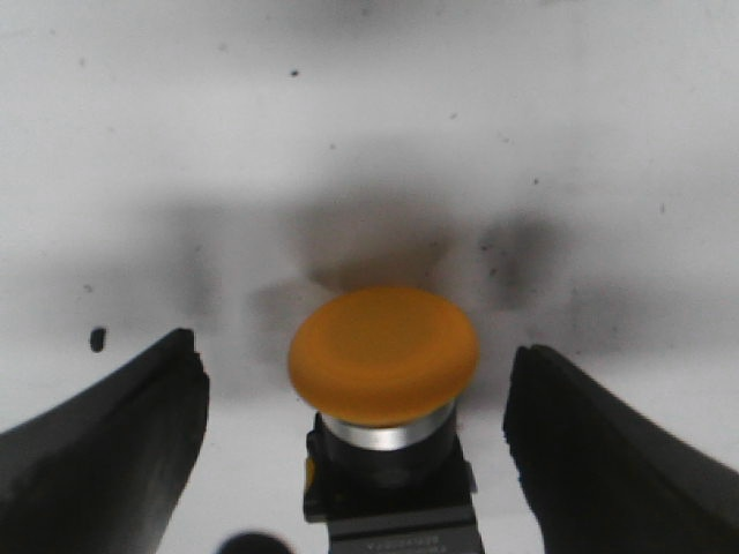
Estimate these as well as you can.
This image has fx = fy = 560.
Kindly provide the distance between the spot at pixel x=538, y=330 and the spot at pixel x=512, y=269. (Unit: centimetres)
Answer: 1.7 centimeters
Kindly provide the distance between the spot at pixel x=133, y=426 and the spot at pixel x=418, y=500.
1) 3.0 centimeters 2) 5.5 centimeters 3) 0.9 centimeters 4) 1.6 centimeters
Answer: 2)
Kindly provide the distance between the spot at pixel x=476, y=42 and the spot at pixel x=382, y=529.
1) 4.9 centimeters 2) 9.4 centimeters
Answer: 2)
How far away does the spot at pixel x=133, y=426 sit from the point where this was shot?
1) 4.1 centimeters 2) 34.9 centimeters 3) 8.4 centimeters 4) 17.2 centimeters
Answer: 3)
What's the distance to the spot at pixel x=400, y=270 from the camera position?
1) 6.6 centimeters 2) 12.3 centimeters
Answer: 2)
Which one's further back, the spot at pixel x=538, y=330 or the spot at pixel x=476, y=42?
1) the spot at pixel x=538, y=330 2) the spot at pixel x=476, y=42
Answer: 1)
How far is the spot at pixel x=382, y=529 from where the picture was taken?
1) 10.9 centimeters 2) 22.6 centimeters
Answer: 1)
